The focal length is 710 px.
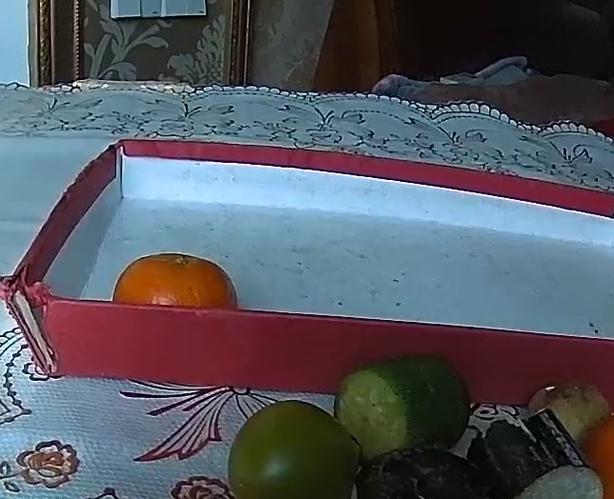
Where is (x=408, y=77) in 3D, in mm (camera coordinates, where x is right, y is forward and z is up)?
(208, 1396, 346)

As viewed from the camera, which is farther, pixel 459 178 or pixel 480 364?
pixel 459 178

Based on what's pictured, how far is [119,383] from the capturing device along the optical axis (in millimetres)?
232

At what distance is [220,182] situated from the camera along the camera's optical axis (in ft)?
1.30

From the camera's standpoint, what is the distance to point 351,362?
0.752 ft

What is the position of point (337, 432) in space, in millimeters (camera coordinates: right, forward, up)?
(8, 183, -48)

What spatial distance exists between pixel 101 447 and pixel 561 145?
2.048 feet

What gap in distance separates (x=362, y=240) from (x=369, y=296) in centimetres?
6.4

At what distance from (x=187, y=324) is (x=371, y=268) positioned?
0.14 m

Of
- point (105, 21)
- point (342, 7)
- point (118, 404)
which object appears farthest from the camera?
point (342, 7)

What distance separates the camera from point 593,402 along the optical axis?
0.715ft

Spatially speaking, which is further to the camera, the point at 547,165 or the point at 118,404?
the point at 547,165

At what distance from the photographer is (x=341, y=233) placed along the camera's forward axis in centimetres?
38.0

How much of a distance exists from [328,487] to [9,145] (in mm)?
391

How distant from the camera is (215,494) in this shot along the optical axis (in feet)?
0.62

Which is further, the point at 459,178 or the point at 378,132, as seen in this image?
the point at 378,132

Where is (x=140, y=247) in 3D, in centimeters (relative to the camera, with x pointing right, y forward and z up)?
(-7.9, 33.5, 0.2)

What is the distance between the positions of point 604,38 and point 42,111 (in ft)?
8.23

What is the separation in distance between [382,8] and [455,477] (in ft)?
4.10

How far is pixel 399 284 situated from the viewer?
13.05 inches

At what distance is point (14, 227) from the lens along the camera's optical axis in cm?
34.1

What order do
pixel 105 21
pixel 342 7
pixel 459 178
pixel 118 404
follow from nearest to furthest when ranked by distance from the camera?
1. pixel 118 404
2. pixel 459 178
3. pixel 105 21
4. pixel 342 7

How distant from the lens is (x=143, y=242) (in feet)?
1.11
